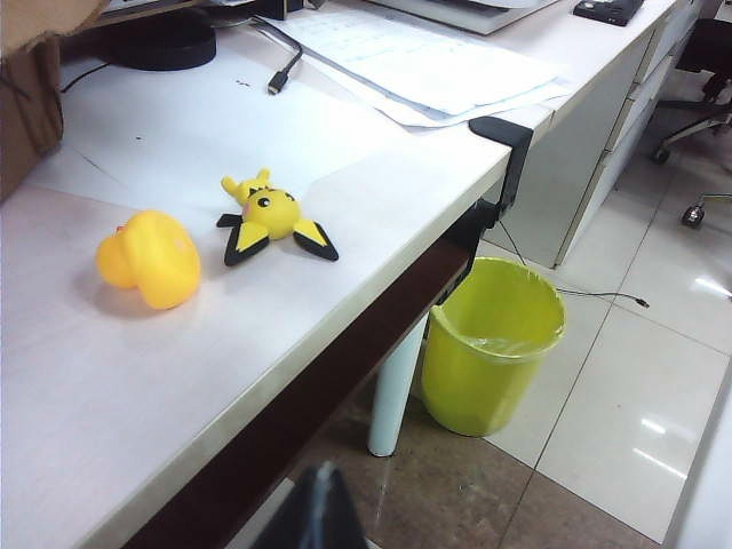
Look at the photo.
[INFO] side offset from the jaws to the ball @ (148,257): 9.6cm left
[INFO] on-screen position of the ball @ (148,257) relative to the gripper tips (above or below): above
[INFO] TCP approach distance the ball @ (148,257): 14.7cm
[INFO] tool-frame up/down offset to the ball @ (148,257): 2.9cm down
